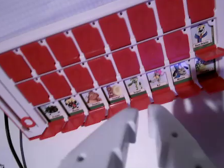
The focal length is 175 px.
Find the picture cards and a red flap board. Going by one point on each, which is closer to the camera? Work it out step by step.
Picture cards: at (136, 84), depth ≈ 23.8 cm
Red flap board: at (117, 32), depth ≈ 19.2 cm
Depths: 19.2 < 23.8
Answer: red flap board
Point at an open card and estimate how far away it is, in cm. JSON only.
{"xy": [203, 35], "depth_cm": 20.7}
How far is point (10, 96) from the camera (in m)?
0.225
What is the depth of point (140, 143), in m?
0.248
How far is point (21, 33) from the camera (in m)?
0.187
